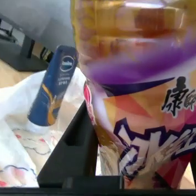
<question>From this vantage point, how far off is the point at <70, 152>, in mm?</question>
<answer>78</answer>
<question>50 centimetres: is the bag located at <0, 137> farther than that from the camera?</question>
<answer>No</answer>
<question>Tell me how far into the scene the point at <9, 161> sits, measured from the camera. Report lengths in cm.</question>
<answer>31.7</answer>
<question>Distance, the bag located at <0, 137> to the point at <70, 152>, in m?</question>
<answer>0.321</answer>
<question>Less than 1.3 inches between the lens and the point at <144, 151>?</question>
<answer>No</answer>
